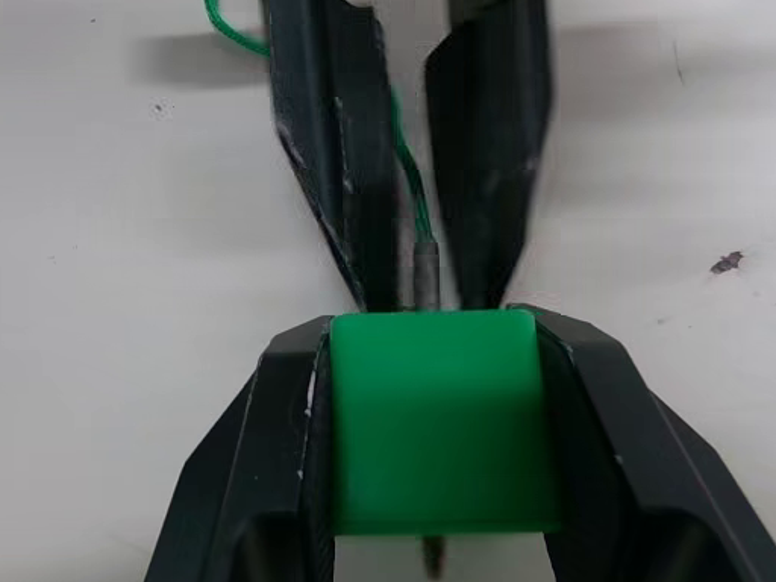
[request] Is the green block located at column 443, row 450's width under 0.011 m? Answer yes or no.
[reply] No.
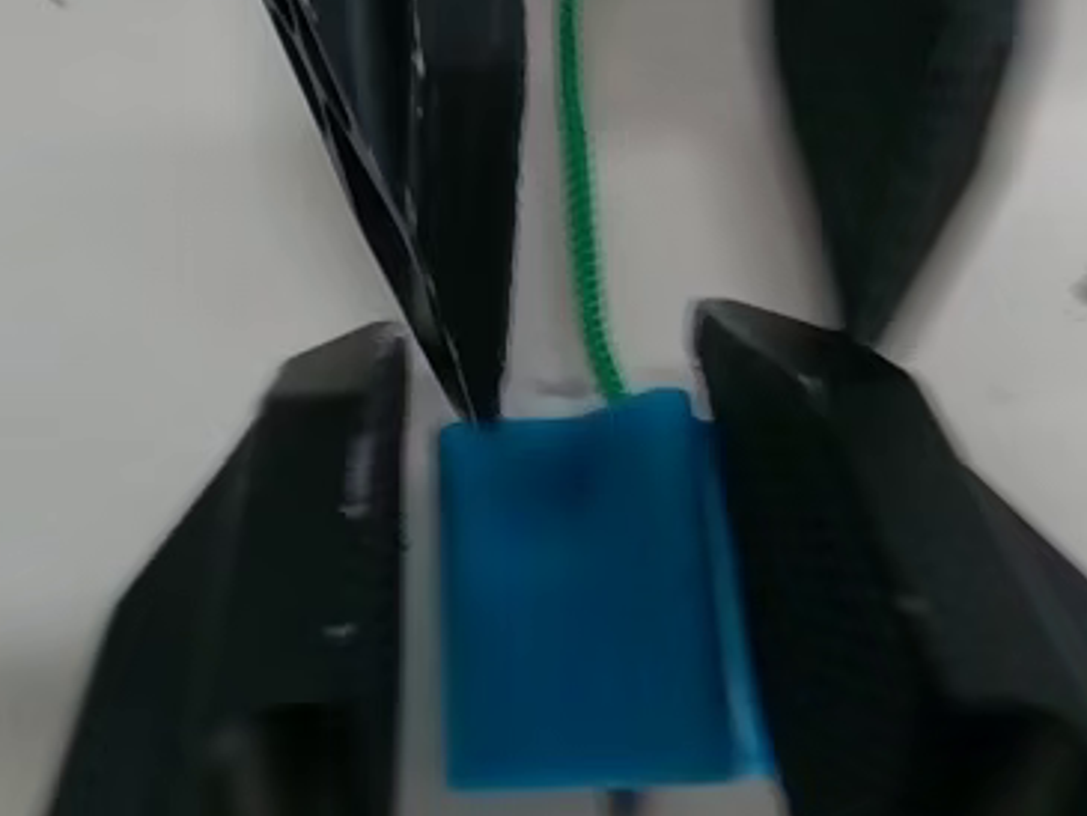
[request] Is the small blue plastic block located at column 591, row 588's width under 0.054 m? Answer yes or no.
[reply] Yes.
